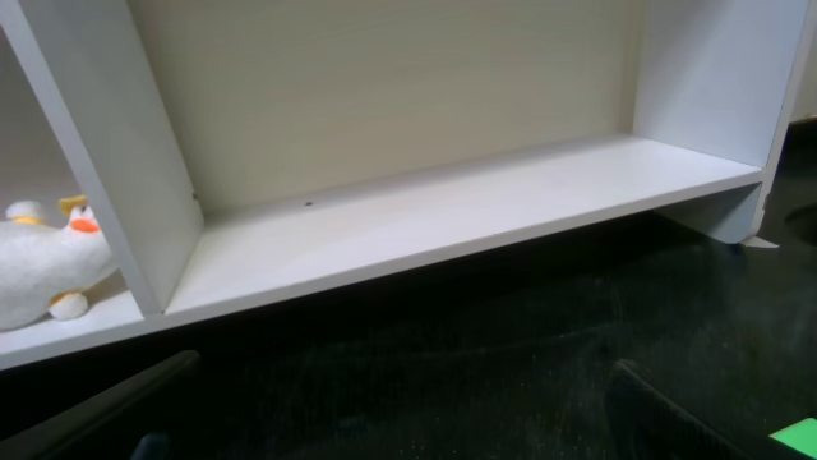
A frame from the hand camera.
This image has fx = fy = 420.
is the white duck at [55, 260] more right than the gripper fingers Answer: No
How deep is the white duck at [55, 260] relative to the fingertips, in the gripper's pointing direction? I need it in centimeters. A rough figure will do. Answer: Projected onto the approach axis, the distance from the fingertips to the white duck at [55, 260] comes to 15 cm.
